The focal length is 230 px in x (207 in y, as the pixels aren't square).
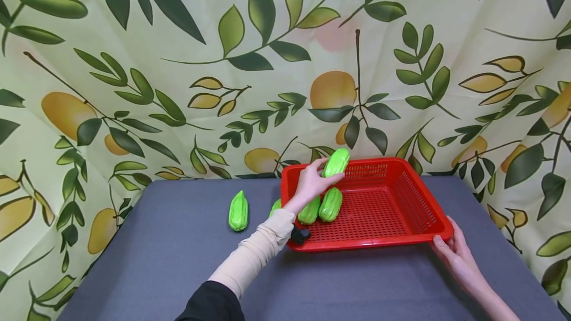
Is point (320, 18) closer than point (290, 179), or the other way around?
point (320, 18)

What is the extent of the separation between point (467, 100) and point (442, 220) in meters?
0.306

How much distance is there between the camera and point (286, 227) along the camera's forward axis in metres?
0.401

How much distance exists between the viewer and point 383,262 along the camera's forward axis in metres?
0.524

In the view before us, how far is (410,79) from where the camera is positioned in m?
0.504

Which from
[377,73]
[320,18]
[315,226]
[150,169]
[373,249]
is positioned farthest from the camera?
[150,169]

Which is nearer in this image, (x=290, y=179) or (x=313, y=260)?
(x=313, y=260)

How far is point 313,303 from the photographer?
0.469 meters

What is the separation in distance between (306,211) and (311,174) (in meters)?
0.148

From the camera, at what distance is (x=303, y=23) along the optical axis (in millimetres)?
412

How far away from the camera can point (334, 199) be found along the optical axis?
0.615 meters

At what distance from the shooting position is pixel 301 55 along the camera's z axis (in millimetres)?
457

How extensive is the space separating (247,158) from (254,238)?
0.355 m

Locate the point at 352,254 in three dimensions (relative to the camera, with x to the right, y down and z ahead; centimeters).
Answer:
(15.8, 24.6, 54.1)

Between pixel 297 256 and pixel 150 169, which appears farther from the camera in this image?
pixel 150 169

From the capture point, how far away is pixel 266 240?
390 millimetres

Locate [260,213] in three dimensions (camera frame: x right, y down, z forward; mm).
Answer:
(-70, 168, 659)

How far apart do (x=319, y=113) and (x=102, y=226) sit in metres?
0.592

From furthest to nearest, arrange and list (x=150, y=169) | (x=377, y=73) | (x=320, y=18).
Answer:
(x=150, y=169) → (x=377, y=73) → (x=320, y=18)

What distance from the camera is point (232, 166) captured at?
734 mm

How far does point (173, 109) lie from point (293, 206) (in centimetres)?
37.8

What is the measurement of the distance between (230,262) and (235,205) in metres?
0.277

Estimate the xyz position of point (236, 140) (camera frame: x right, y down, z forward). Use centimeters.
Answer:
(-13.6, -6.0, 64.3)
